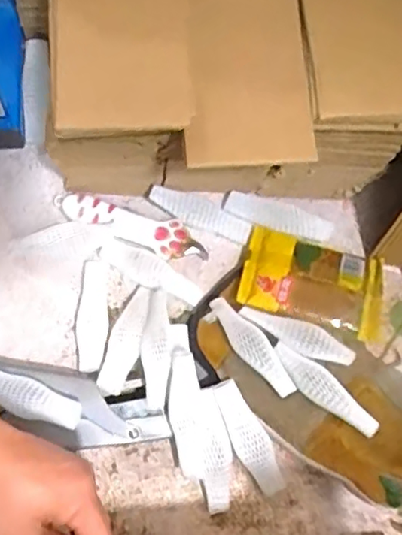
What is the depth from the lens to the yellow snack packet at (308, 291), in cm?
48.5
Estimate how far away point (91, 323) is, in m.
0.496
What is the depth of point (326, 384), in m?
0.444
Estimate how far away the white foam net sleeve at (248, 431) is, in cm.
45.3
